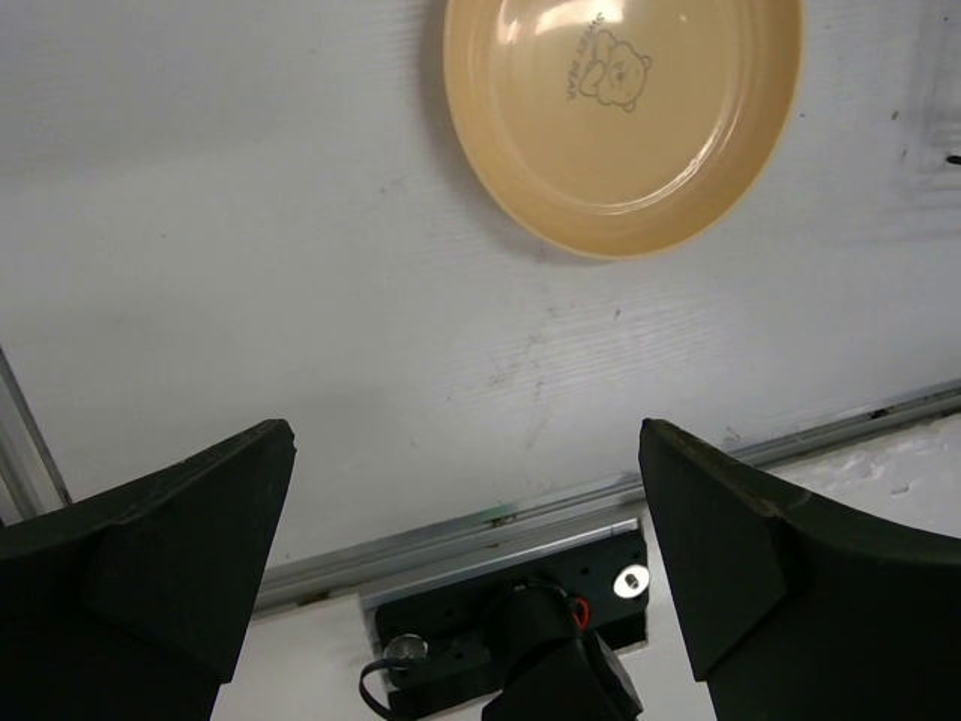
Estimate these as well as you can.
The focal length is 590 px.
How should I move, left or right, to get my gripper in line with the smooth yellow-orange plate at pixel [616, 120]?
right
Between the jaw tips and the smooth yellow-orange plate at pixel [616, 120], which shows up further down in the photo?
the jaw tips
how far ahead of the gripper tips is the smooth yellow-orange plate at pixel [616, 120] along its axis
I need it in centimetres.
22.6 cm
